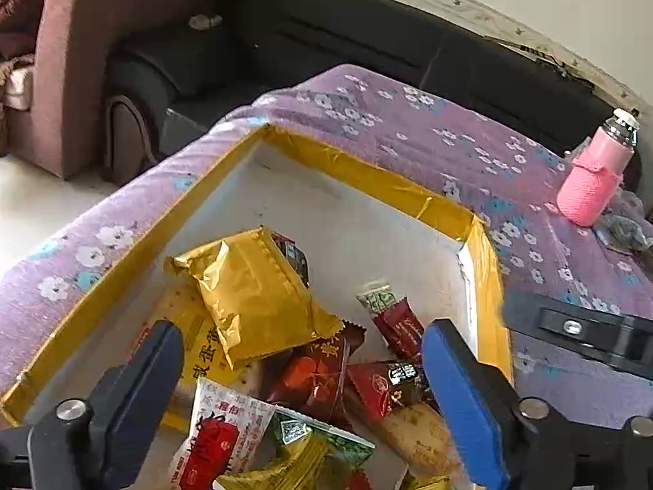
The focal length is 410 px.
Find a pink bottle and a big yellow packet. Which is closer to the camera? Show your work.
Pink bottle: pixel (594, 173), depth: about 48.9 cm
Big yellow packet: pixel (256, 300), depth: about 20.2 cm
Comparison: 20.2 < 48.9
Closer to the camera: big yellow packet
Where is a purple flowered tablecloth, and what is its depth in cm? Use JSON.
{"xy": [410, 120], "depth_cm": 63.2}
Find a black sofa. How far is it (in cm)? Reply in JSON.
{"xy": [323, 33], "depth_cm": 152.5}
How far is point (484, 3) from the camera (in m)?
1.48
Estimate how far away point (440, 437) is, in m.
0.20
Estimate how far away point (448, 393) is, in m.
0.09
